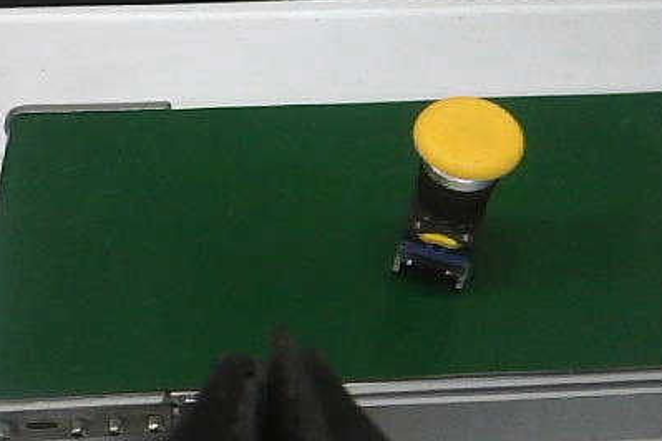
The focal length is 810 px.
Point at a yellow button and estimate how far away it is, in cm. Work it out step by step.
Position in the image: (467, 138)
Opposite edges: (415, 139), (523, 139)
Apparent size = 523 − 415 = 108 px
Real size ≈ 3.7 cm
Depth = focal length × real size / apparent size = 810 × 3.7 / 108 = 27.8 cm
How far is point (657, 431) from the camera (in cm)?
36.4
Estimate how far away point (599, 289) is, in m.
0.339
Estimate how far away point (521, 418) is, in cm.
34.5
